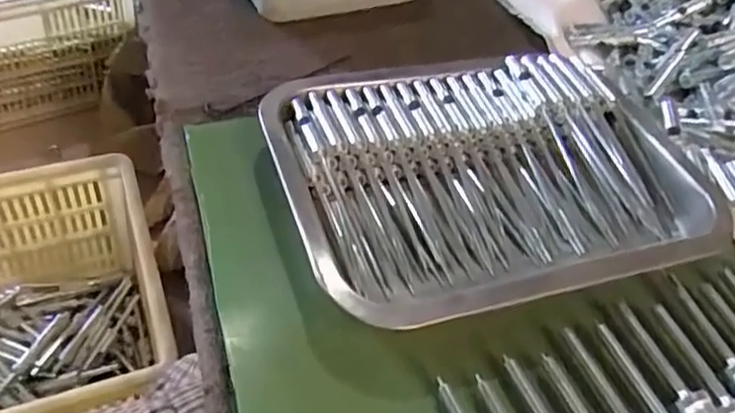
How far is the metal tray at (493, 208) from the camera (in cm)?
39.9
